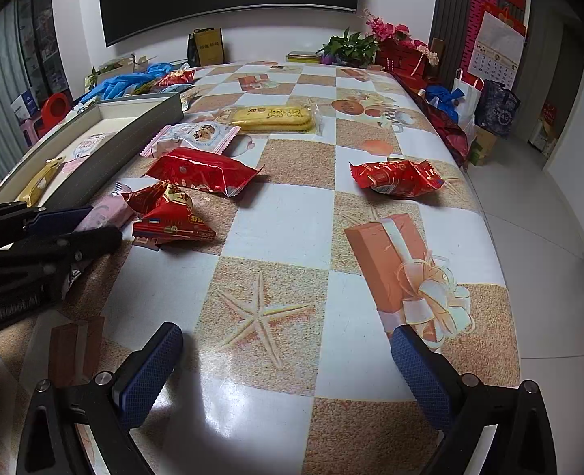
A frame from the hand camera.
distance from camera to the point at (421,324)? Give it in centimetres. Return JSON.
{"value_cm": 11.2}
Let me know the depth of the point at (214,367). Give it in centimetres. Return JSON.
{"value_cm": 9.8}
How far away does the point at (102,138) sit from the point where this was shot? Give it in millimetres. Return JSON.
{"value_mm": 205}
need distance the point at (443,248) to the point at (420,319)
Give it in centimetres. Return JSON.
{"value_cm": 5.6}
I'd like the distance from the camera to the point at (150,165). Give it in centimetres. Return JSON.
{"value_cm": 19.7}
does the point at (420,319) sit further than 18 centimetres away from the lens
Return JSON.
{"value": false}
